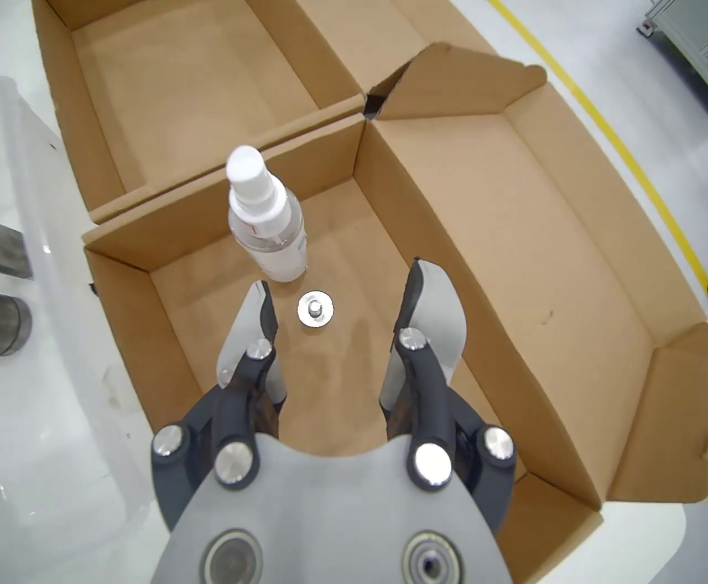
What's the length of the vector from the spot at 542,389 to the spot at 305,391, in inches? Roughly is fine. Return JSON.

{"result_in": 7}

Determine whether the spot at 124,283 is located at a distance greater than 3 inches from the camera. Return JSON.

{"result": true}

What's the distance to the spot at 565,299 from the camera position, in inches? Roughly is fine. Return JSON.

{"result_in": 8}

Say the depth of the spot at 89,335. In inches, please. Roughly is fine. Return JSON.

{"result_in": 8}

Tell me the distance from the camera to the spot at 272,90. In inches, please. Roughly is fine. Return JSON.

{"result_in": 10}

